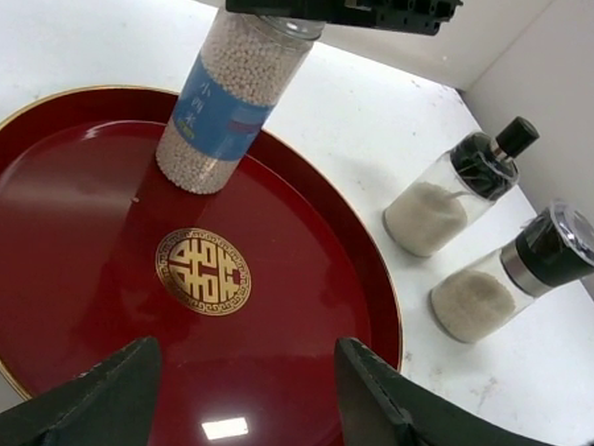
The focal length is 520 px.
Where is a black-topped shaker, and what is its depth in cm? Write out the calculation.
Location: (460, 186)
Edges: (399, 243), (529, 123)
Size in the image = sqrt((529 - 399)^2 + (243 - 123)^2) = 177 px
True size ≈ 14.4 cm
Distance = focal length * true size / size in the image = 520 * 14.4 / 177 = 42.3 cm
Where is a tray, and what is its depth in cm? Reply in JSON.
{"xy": [60, 272], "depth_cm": 29.7}
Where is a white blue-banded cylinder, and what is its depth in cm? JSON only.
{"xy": [226, 90], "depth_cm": 31.4}
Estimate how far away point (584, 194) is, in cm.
69.6
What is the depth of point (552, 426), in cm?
45.7
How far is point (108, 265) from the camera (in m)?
0.316
